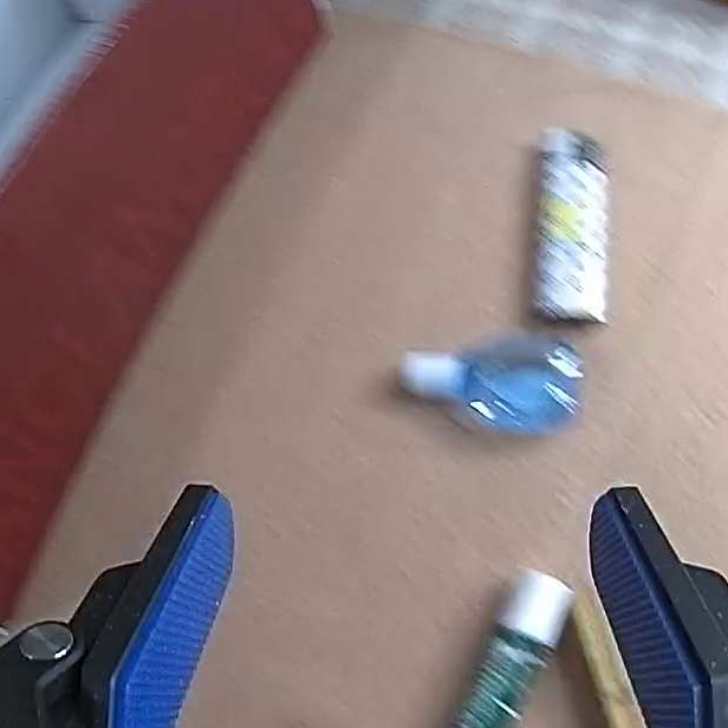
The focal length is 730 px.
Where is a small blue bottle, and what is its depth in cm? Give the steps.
Position in the image: (513, 384)
Endpoints: (401, 384), (583, 384)
Span in the image = 583 - 401 = 182 px
True span ≈ 6.0 cm
Distance from the camera = focal length · true span / span in the image = 730 · 6.0 / 182 = 24.1 cm
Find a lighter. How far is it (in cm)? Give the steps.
Position in the image: (572, 229)
Endpoints: (530, 226), (610, 227)
Span in the image = √((610 - 530)² + (227 - 226)²) = 80 px
True span ≈ 2.9 cm
Distance from the camera = focal length · true span / span in the image = 730 · 2.9 / 80 = 26.5 cm
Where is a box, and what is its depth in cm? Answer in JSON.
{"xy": [76, 247], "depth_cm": 23.0}
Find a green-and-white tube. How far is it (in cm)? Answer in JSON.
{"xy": [501, 686], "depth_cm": 18.7}
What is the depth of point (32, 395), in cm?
22.4
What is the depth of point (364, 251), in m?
0.281
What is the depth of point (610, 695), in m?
0.181
